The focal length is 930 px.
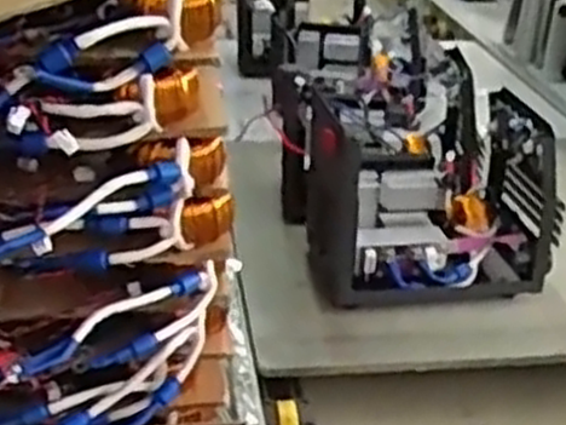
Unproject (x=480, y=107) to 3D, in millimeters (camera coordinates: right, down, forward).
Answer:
(227, -119, 1065)

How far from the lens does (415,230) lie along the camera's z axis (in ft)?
3.300

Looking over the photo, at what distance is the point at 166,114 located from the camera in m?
0.648

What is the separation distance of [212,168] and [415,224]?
0.398m

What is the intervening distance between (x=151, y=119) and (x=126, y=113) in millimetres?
18

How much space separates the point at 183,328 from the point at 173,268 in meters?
0.046

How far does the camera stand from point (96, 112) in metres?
0.624

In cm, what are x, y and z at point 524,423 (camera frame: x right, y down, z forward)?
(24.2, 21.1, 90.6)

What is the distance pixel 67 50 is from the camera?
1.916 feet

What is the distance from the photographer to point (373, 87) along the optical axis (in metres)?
1.527

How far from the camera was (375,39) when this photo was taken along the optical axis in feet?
5.167

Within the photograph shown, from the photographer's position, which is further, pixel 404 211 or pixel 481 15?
pixel 481 15

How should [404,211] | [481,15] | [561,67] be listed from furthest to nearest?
[481,15] > [561,67] > [404,211]

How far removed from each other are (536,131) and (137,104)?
1.596ft

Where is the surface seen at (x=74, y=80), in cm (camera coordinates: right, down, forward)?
(-13.1, -8.2, 60.2)

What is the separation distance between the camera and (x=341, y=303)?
0.963 metres

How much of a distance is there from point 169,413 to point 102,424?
0.055 m

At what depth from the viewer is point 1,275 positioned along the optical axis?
720mm

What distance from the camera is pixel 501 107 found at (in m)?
1.029

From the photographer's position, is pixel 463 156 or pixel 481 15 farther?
pixel 481 15

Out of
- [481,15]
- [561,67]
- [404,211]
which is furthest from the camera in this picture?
[481,15]

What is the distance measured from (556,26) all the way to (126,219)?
1.257m
